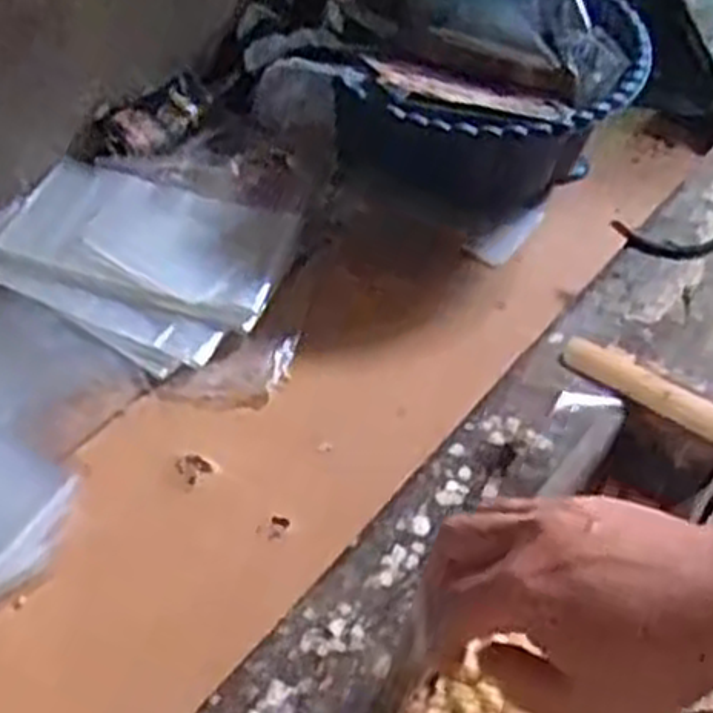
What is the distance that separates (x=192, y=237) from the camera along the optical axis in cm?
77.6

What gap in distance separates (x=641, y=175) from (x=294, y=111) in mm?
274

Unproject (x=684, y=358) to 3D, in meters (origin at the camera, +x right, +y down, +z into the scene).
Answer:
(0.202, 0.001, 0.682)

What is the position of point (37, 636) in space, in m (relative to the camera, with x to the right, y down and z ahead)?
(-0.164, 0.144, 0.582)

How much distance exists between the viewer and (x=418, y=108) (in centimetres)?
74.7

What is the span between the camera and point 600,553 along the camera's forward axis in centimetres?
42.7

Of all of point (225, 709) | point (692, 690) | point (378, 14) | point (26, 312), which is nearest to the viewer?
point (692, 690)

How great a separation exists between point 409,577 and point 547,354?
174 mm

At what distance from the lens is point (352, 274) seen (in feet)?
2.578

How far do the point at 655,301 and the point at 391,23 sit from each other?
0.345 meters

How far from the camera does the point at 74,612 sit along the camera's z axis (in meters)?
0.594

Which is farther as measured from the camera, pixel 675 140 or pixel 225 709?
pixel 675 140

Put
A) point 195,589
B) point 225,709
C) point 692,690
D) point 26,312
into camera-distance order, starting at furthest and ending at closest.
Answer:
point 26,312 > point 195,589 > point 225,709 > point 692,690

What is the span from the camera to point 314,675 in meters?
0.552

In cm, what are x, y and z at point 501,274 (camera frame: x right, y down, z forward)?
(10.1, -5.7, 77.0)

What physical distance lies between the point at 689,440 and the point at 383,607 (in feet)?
0.613

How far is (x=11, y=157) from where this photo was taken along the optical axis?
2.529 feet

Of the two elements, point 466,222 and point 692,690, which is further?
point 466,222

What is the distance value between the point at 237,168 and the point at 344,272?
0.141 meters

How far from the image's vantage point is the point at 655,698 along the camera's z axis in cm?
42.5

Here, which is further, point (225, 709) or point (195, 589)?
point (195, 589)

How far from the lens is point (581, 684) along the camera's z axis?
43.1 cm

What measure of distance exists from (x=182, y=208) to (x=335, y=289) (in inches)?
5.02
